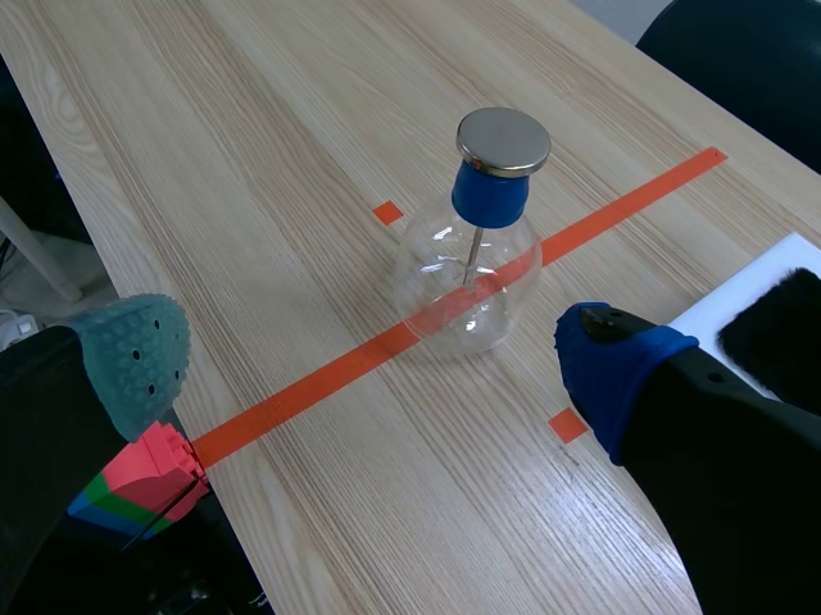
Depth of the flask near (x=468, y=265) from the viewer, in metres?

0.284

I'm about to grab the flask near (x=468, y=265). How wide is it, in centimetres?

7.8

